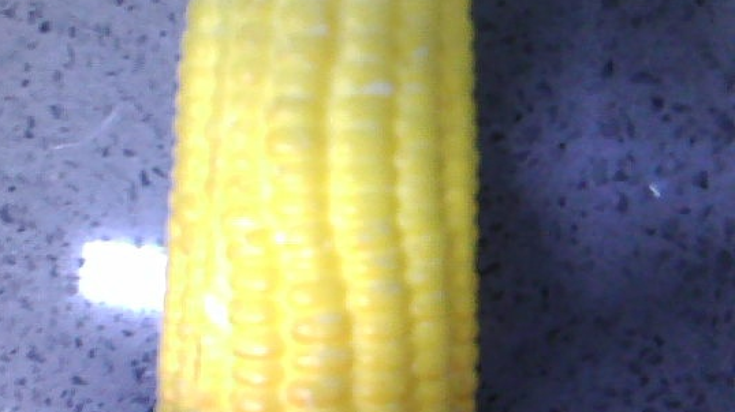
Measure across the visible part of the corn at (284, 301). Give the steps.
Actual size ≈ 4.1 cm
Edge pixels: (165, 301), (476, 301)
Apparent size = 476 − 165 = 311 px
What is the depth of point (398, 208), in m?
0.082
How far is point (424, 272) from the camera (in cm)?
8.3
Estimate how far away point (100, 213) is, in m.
0.139
